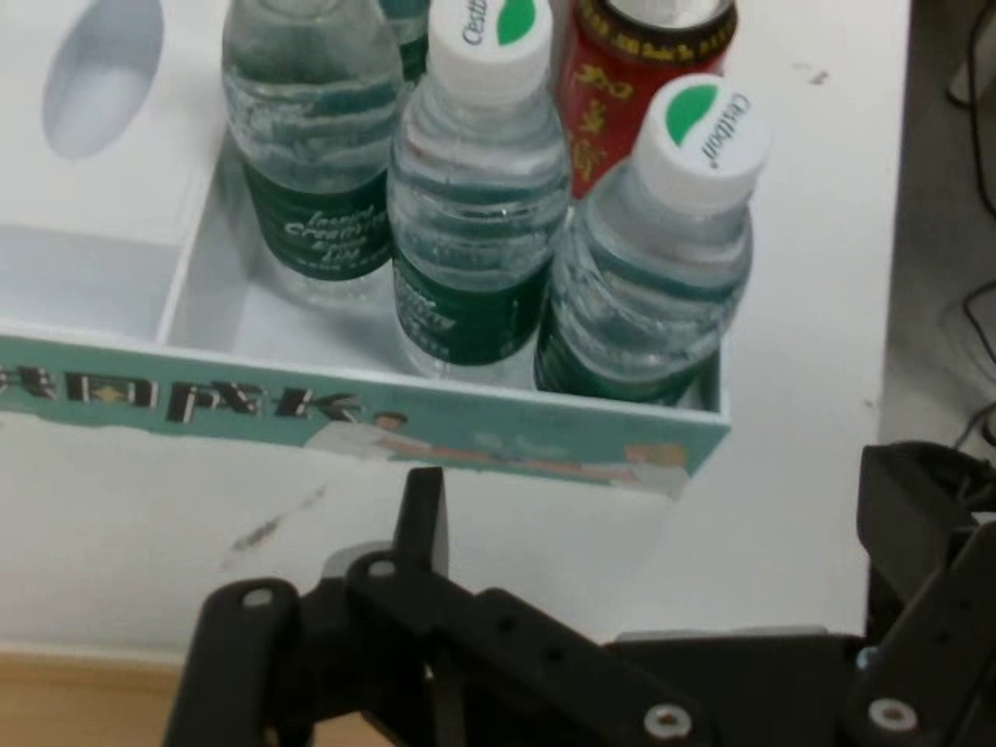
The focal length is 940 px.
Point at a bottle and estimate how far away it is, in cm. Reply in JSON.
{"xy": [651, 268], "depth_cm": 26.1}
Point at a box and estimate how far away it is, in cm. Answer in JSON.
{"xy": [157, 330], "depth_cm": 31.8}
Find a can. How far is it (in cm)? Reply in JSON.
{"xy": [627, 45], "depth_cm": 34.8}
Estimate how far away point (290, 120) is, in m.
0.294
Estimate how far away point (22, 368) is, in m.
0.332
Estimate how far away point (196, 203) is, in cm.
33.6
